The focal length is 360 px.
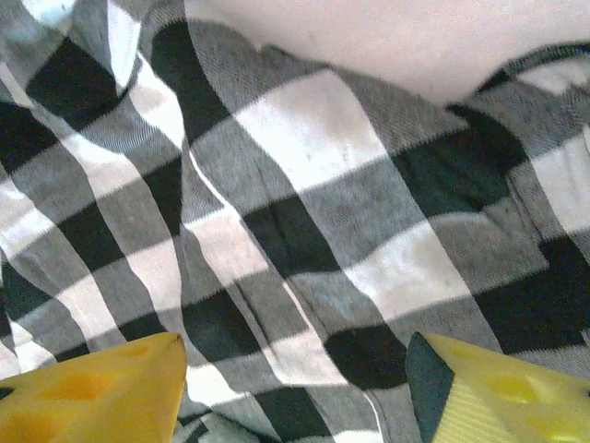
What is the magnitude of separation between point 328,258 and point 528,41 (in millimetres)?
111

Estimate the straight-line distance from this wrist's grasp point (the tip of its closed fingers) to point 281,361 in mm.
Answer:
117

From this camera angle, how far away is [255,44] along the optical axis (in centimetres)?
16.3

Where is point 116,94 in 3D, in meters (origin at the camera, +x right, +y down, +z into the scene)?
(-0.089, -0.064, 0.182)

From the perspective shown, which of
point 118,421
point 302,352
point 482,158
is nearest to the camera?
point 118,421

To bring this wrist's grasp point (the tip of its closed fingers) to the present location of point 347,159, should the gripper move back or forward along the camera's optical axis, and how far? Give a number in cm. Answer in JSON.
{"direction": "forward", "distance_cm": 3.8}

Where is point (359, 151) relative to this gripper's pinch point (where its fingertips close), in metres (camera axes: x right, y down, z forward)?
(0.023, -0.059, 0.036)

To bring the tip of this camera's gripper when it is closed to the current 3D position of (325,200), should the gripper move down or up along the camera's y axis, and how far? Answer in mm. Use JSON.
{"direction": "up", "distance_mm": 42}

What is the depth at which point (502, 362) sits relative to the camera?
2.90 inches

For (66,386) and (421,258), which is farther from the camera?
(421,258)

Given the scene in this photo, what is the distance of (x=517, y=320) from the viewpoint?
153mm

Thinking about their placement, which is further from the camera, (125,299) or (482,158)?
(125,299)

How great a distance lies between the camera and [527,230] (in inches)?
5.79

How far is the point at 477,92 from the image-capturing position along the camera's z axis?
13.8cm

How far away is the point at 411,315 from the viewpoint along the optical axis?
167mm

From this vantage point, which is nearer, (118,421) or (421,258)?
(118,421)

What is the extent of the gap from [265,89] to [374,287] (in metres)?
0.098

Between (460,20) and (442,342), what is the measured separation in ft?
0.385

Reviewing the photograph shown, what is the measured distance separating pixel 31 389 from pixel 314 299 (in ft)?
0.446

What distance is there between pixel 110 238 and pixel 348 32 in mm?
183

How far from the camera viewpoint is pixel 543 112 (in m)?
0.133

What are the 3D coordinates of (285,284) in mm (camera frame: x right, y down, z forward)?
(-4, 33, 188)

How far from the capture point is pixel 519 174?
0.142 metres

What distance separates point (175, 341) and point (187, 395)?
0.181 meters

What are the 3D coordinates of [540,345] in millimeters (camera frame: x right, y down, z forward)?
(106, 53, 154)

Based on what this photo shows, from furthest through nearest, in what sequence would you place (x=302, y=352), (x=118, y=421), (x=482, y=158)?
(x=302, y=352) → (x=482, y=158) → (x=118, y=421)

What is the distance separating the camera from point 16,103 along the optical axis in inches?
8.43
